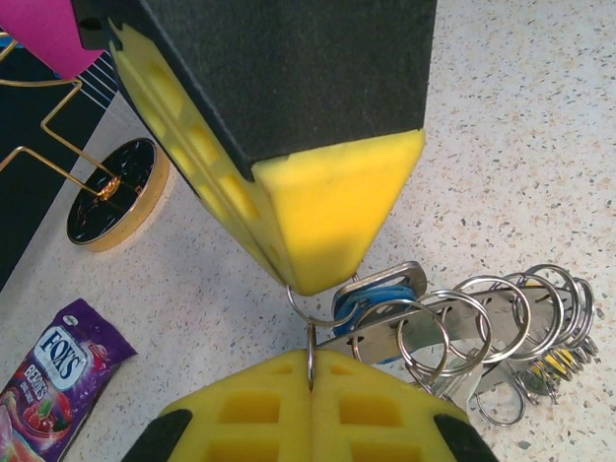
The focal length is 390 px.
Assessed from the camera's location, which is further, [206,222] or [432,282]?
[206,222]

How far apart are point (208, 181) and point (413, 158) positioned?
0.145ft

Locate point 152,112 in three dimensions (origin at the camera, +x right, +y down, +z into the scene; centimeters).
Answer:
(-3.5, -2.7, 8.6)

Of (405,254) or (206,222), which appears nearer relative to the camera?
(405,254)

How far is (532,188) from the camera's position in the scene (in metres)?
0.229

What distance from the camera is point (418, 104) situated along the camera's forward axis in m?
0.070

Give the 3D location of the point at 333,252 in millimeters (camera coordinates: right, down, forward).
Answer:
(5, 4, 79)

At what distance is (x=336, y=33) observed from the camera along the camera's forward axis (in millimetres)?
61

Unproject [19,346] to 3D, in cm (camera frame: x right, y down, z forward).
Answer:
(-33.4, 13.3, 43.8)

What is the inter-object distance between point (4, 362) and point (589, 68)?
2.043 feet

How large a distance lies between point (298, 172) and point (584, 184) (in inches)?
8.75

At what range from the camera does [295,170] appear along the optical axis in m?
0.060

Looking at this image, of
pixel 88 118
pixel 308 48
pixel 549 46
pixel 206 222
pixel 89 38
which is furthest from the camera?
pixel 88 118

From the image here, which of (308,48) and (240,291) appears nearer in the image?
(308,48)

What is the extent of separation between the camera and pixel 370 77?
6.5 centimetres

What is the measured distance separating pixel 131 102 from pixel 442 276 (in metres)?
0.197

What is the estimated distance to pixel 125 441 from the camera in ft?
0.964

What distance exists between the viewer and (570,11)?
0.906 feet

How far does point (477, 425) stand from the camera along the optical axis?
0.188 m

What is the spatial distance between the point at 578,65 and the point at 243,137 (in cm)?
28.9

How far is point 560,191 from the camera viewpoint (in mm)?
220

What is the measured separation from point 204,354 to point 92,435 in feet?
0.410

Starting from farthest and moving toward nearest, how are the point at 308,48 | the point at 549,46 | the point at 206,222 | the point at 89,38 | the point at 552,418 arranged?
the point at 206,222
the point at 549,46
the point at 552,418
the point at 89,38
the point at 308,48
